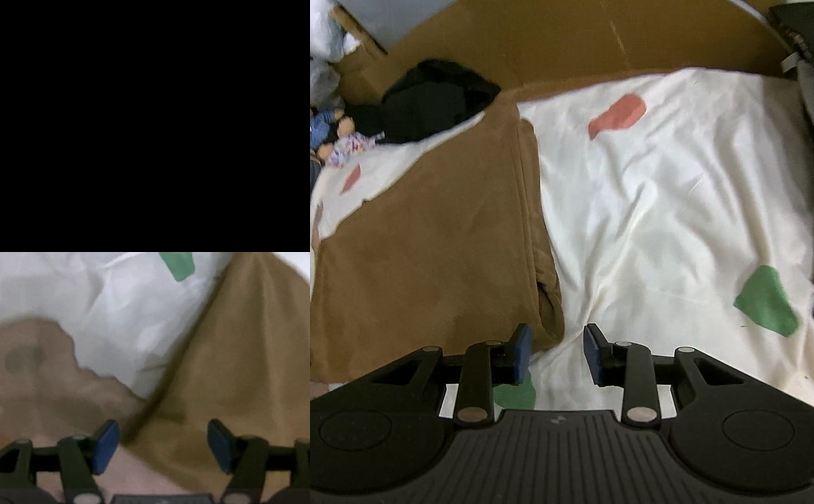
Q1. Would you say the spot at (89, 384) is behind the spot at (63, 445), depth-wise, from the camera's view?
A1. yes

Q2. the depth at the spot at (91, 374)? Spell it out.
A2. nineteen centimetres

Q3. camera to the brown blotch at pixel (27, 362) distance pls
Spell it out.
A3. seventeen centimetres

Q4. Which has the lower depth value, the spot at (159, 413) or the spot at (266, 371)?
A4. the spot at (159, 413)

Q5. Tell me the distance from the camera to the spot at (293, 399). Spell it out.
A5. twenty-six centimetres

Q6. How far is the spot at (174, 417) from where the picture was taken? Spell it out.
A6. nineteen centimetres

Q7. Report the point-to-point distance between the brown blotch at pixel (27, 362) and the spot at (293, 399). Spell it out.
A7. twenty-seven centimetres

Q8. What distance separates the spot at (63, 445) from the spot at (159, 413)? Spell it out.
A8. ten centimetres

